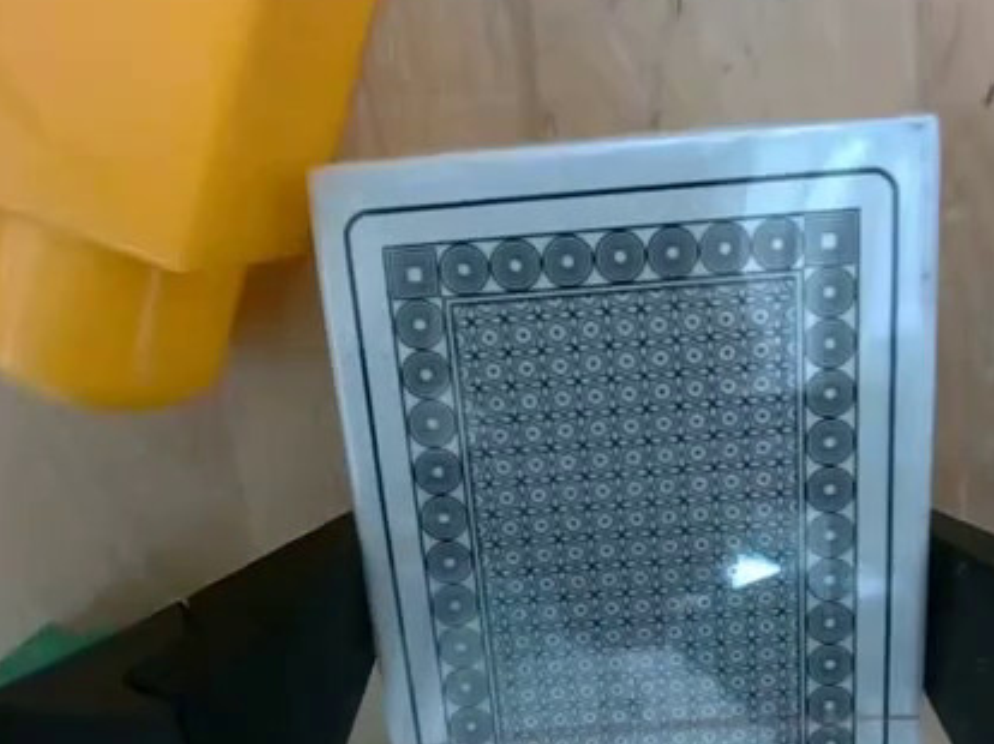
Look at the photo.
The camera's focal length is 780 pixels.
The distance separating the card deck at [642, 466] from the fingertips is 2.5 centimetres.
